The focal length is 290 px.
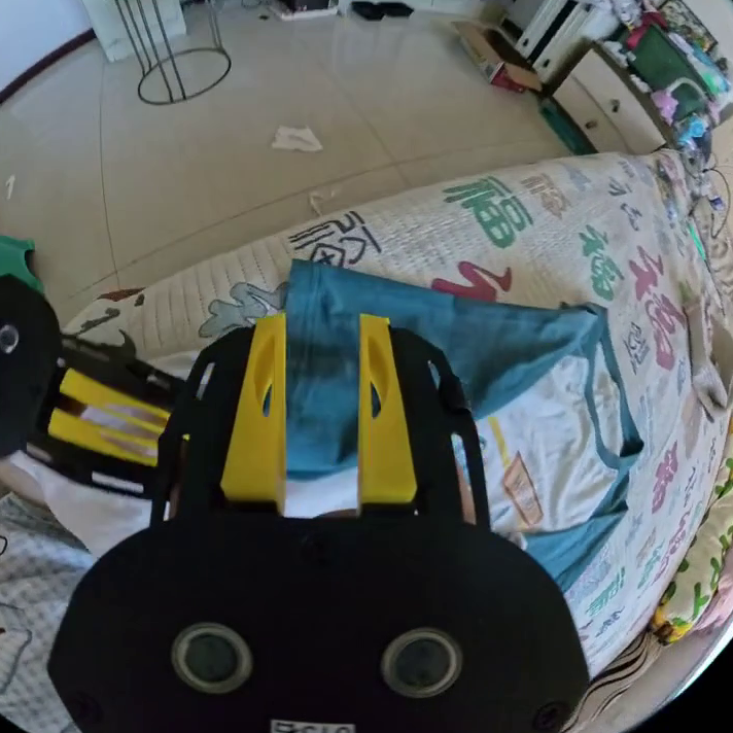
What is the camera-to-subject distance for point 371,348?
3.94 inches

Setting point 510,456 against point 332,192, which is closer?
point 510,456

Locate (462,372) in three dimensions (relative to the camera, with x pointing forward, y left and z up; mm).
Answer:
(226, -76, -6)

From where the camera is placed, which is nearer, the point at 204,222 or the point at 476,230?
the point at 476,230

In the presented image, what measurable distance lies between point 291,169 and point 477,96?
2.866ft

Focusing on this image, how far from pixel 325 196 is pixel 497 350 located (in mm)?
617

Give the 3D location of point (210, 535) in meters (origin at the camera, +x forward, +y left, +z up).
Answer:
(0.046, 0.029, -0.034)

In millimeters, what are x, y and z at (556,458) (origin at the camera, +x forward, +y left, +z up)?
(250, -187, -94)

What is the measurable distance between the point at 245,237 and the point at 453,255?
1.818 feet

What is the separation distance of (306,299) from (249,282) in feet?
0.15

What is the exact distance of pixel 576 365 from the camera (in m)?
0.26

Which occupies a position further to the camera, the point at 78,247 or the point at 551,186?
the point at 78,247

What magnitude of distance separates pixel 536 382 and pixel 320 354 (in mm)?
202

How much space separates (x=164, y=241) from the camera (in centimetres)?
54.2

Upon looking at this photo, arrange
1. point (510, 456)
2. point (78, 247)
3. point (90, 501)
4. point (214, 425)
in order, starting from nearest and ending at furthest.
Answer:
point (214, 425) < point (90, 501) < point (510, 456) < point (78, 247)

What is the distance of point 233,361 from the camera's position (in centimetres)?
8.6

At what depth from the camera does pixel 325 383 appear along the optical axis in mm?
188

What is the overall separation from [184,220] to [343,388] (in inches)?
26.25

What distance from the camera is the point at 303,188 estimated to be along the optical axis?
2.058ft

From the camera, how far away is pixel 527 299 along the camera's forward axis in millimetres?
254

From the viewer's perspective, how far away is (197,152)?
55.5cm

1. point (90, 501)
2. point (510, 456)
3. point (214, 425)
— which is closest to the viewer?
point (214, 425)

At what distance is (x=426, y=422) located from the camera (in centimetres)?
7.8
